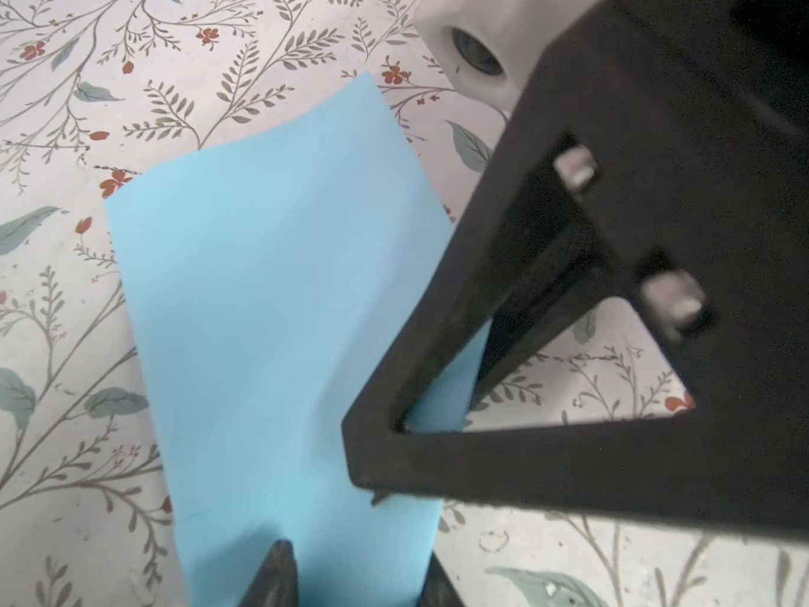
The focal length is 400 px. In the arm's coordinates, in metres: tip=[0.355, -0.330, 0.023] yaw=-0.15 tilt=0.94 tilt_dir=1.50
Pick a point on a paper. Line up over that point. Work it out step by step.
Paper: at (282, 236)
Spot straight below the gripper: (350, 563)
Error right in the picture ≈ -0.026 m
Error up in the picture ≈ 0.101 m
Picture right, in the arm's axes = (cos(yaw), sin(yaw)) = (cos(-0.15), sin(-0.15)) = (0.989, -0.149)
Picture up, in the arm's axes = (-sin(yaw), cos(yaw)) = (0.149, 0.989)
Move = error right × picture right + error up × picture up = -0.026 × (0.989, -0.149) + 0.101 × (0.149, 0.989) = (-0.011, 0.104) m
Goal = tip + move = (0.355, -0.330) + (-0.011, 0.104) = (0.344, -0.226) m
Distance to move = √((-0.011)² + 0.104²) = 0.105 m
Already lined up (within 0.02 m)? 0.105 ≥ 0.02, so no
